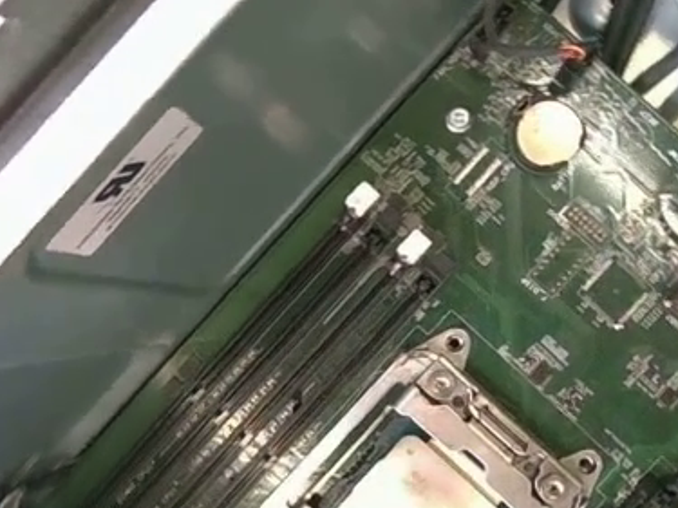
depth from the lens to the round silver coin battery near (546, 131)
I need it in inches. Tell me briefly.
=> That's 8.6 inches.
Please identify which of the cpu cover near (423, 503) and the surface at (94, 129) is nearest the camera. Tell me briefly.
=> That would be the surface at (94, 129).
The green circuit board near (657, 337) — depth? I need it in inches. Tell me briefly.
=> About 8.5 inches from the camera.
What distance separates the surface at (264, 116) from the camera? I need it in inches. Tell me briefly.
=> Roughly 5.8 inches from the viewpoint.
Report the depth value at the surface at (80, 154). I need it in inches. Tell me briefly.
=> Somewhere near 3.2 inches.
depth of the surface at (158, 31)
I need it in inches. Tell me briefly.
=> I'd say 3.2 inches.
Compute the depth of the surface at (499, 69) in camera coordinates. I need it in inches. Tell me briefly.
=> 8.9 inches or so.
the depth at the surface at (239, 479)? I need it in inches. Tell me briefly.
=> 8.7 inches, roughly.
